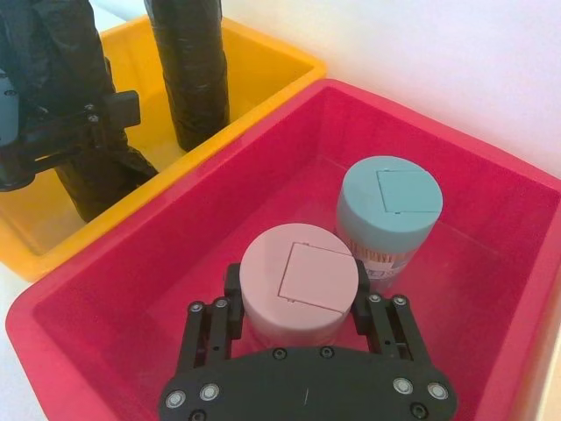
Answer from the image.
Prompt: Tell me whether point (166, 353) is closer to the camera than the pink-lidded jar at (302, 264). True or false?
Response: False.

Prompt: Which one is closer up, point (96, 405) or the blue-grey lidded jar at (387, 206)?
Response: point (96, 405)

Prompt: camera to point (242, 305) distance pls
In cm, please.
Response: 14.9

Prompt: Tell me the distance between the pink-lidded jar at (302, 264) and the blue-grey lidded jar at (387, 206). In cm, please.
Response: 4.9

